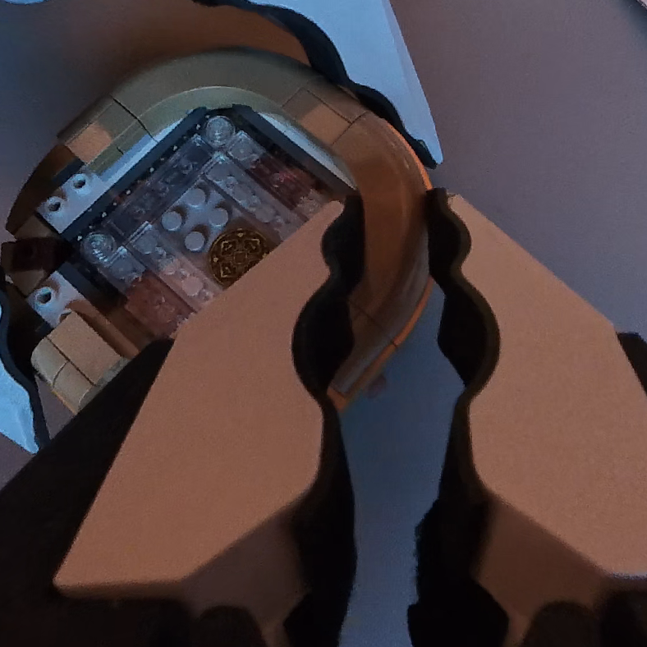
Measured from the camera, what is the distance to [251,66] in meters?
0.16

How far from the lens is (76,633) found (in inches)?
2.61

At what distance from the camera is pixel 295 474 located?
7.7cm

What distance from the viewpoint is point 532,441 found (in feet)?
0.25

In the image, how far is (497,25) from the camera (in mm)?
211

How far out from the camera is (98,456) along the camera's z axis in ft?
0.27

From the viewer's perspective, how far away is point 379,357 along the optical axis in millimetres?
150

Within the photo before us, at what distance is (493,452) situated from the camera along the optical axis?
7.6 centimetres
